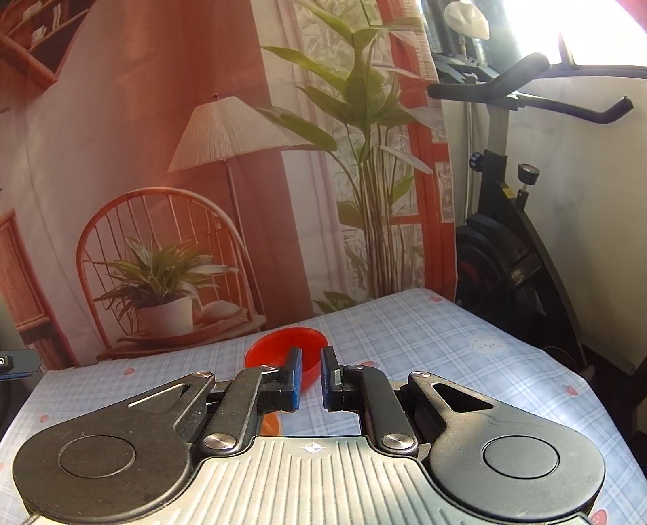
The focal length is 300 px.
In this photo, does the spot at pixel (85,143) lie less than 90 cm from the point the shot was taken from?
Yes.
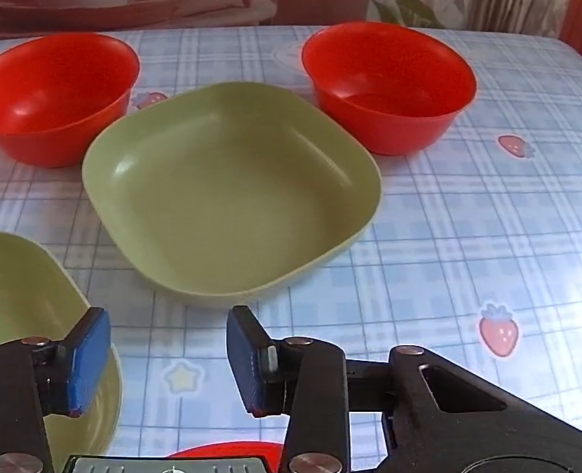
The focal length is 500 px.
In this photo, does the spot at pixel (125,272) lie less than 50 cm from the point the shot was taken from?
Yes.
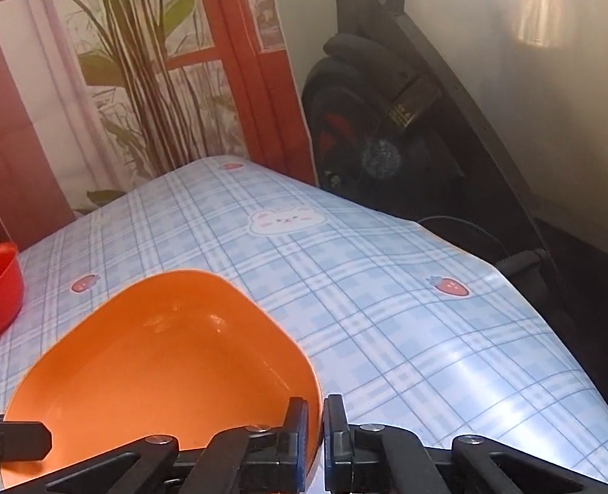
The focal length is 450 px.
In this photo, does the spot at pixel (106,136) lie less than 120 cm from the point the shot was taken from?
Yes.
